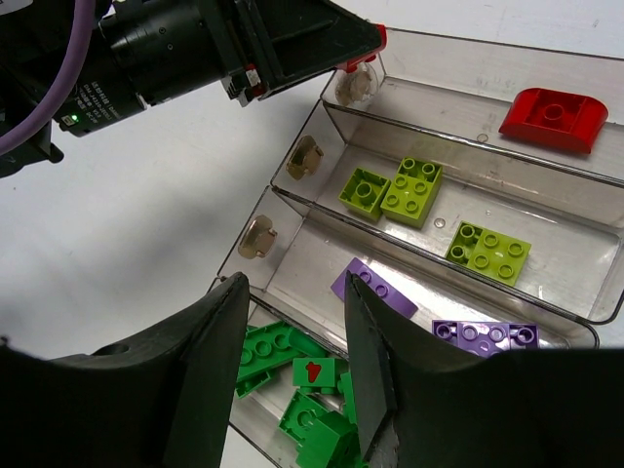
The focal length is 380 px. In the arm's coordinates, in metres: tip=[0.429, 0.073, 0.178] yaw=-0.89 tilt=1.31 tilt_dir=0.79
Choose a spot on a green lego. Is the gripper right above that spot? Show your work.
Green lego: at (492, 253)
Where the gripper would land: (383, 339)
Gap right in the picture ≈ 0.084 m
Gap up in the picture ≈ 0.049 m
Picture right, in the arm's axes = (cos(yaw), sin(yaw)) = (cos(-0.89), sin(-0.89)) = (0.629, -0.777)
Picture up, in the arm's axes = (-sin(yaw), cos(yaw)) = (0.777, 0.629)
Move = gap right · picture right + gap up · picture up = 0.084 · (0.629, -0.777) + 0.049 · (0.777, 0.629) = (0.091, -0.034) m
New position = tip + move = (0.429, 0.073) + (0.091, -0.034) = (0.520, 0.039) m
Distance to move = √(0.091² + (-0.034)²) = 0.097 m
Lined up (within 0.02 m)? 0.097 ≥ 0.02, so no
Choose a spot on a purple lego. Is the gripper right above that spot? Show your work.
Purple lego: at (482, 338)
Where the gripper would land: (383, 339)
Gap right in the picture ≈ 0.068 m
Gap up in the picture ≈ -0.006 m
Picture right, in the arm's axes = (cos(yaw), sin(yaw)) = (cos(-0.89), sin(-0.89)) = (0.629, -0.777)
Picture up, in the arm's axes = (-sin(yaw), cos(yaw)) = (0.777, 0.629)
Move = gap right · picture right + gap up · picture up = 0.068 · (0.629, -0.777) + (-0.006) · (0.777, 0.629) = (0.038, -0.057) m
New position = tip + move = (0.429, 0.073) + (0.038, -0.057) = (0.467, 0.016) m
Distance to move = √(0.038² + (-0.057)²) = 0.069 m
Lined up (within 0.02 m)? 0.069 ≥ 0.02, so no
